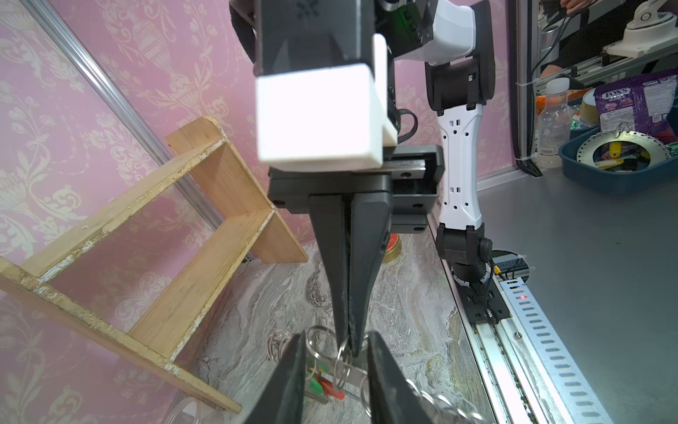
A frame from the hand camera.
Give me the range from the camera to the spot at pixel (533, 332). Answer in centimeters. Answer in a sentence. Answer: From where the picture was taken, the spot at pixel (533, 332) is about 39.9 centimeters away.
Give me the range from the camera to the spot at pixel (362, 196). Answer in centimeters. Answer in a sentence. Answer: From where the picture was taken, the spot at pixel (362, 196) is about 12.4 centimeters away.
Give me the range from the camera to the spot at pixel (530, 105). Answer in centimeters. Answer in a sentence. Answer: From where the picture was taken, the spot at pixel (530, 105) is about 58.7 centimeters away.
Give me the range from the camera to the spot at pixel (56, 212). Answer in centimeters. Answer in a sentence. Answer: From where the picture was taken, the spot at pixel (56, 212) is about 51.5 centimeters away.
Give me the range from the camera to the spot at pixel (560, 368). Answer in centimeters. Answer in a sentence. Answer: From where the picture was taken, the spot at pixel (560, 368) is about 35.5 centimeters away.
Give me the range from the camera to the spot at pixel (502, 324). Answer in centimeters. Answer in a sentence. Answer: From where the picture was taken, the spot at pixel (502, 324) is about 42.5 centimeters away.
